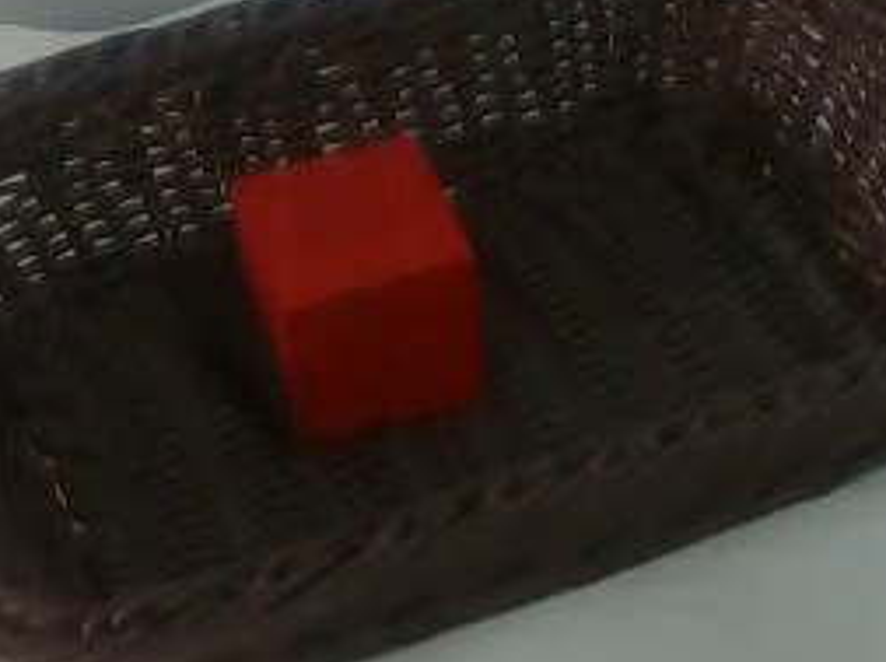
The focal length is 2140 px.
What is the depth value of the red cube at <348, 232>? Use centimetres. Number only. 51.8
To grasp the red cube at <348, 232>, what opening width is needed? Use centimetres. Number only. 5.3
